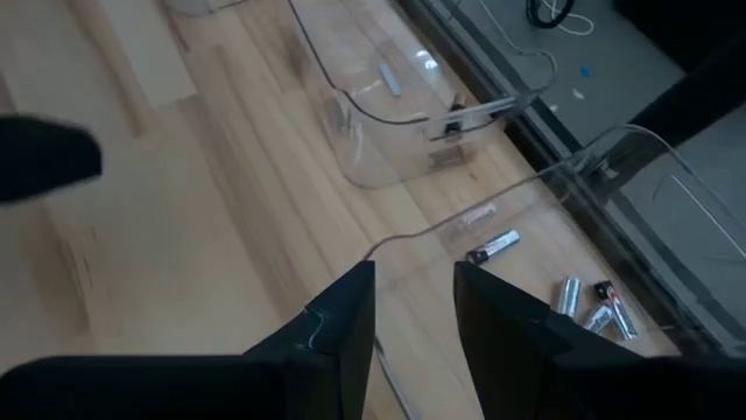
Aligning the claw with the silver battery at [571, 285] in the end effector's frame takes 154 millimetres right and 114 millimetres down.
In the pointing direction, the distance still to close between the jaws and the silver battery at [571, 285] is 180 millimetres.
